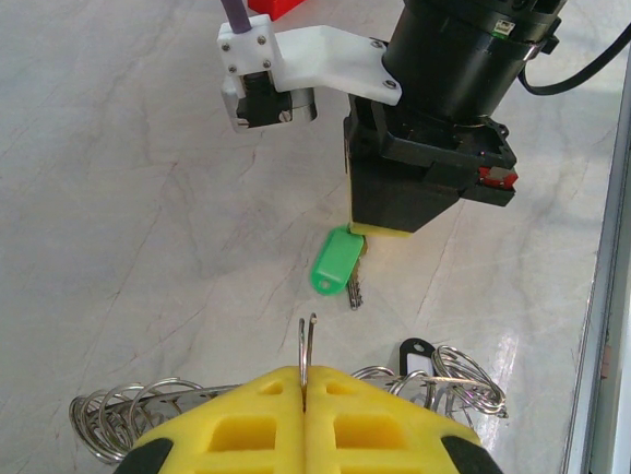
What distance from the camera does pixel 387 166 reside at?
204 mm

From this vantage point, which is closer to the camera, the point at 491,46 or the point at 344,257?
the point at 491,46

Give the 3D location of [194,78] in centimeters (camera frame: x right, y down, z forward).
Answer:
(-9.5, -12.5, 33.1)

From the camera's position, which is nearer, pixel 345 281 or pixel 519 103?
pixel 345 281

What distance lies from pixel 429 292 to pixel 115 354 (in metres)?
0.182

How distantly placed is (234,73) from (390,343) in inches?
6.47

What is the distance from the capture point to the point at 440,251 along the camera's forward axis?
27.6 cm

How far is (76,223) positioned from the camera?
0.261 metres

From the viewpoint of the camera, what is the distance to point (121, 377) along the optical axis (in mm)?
222

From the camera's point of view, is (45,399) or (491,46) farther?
(45,399)

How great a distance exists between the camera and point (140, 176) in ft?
0.927

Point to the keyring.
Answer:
[306, 342]

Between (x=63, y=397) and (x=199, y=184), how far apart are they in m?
0.145

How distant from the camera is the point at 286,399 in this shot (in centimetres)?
7.6

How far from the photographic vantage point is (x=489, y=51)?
0.162 m

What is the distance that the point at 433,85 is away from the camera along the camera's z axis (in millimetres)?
174

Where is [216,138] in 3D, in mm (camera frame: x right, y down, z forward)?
(-71, -71, 304)

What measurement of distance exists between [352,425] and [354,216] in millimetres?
161
